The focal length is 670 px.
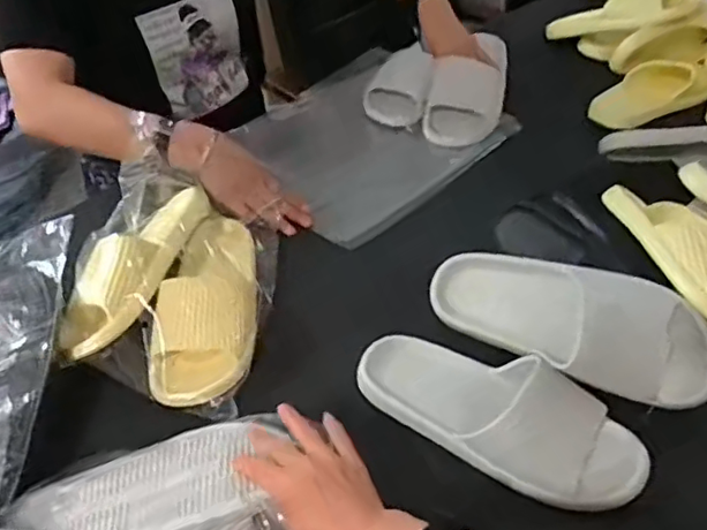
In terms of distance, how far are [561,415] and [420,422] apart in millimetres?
136

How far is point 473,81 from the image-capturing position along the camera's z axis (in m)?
1.033

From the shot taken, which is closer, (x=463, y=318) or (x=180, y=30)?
(x=463, y=318)

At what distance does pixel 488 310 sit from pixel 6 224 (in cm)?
170.7

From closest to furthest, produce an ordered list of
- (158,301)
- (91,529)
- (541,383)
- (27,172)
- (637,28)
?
1. (91,529)
2. (541,383)
3. (158,301)
4. (637,28)
5. (27,172)

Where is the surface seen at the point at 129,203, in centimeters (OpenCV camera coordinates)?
(-26.9, -7.4, 80.0)

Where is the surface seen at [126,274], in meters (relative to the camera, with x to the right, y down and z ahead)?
(-0.238, 0.010, 0.696)

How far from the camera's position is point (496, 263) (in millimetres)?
734

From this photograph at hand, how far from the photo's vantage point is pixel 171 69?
106.2 cm

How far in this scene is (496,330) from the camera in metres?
0.719

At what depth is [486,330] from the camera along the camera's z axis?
0.728 metres

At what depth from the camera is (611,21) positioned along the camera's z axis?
1.187m

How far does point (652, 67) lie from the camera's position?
1.134 m

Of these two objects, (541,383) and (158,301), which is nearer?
(541,383)

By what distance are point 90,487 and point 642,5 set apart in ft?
3.783

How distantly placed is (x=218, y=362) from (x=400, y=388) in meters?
0.196

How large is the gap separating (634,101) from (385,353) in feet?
2.396

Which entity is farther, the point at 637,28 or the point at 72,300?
the point at 637,28

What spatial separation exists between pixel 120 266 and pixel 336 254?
28.3 cm

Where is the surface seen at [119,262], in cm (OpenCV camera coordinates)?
(-24.5, -0.3, 69.5)

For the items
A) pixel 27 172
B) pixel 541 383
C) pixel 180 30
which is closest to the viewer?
pixel 541 383

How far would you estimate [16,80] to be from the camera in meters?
0.834

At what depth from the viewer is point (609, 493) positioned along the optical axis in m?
0.635
